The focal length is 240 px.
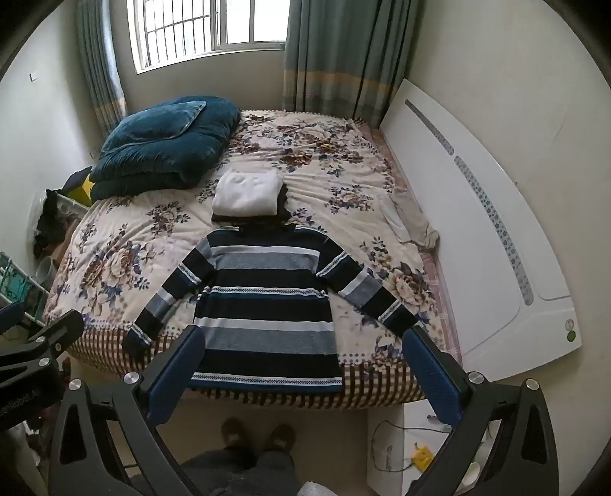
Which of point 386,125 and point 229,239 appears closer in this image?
point 229,239

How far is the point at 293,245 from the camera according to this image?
33.67 inches

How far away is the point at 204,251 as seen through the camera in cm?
79.1

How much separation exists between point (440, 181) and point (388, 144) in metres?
0.672

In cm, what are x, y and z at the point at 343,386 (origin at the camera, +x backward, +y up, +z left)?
(-61.0, -38.2, -10.2)

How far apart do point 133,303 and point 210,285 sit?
1.059ft

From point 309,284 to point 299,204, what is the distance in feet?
1.223

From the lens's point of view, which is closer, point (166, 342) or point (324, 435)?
point (166, 342)

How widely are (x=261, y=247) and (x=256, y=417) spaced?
2.558ft

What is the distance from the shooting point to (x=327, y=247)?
33.80 inches

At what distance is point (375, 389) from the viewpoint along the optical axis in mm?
612

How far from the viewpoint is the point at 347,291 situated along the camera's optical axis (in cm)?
77.7

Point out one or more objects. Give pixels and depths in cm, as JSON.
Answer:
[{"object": "white headboard", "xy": [477, 237], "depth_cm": 70.9}]

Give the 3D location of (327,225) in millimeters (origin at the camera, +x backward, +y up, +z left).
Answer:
(-923, 125, -73)

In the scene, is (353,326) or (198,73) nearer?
(353,326)

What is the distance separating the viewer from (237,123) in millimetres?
1250

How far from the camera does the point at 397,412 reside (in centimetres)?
66.3

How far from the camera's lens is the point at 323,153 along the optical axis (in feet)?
3.889
